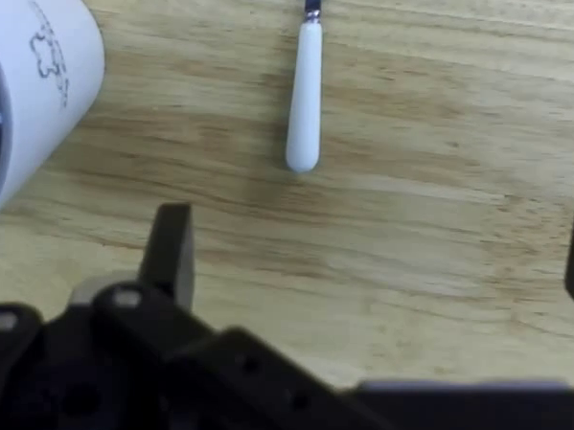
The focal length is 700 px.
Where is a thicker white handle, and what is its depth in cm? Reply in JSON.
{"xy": [308, 78], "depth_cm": 27.9}
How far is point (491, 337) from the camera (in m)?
0.313
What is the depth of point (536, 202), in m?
0.298
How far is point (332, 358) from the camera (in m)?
0.319
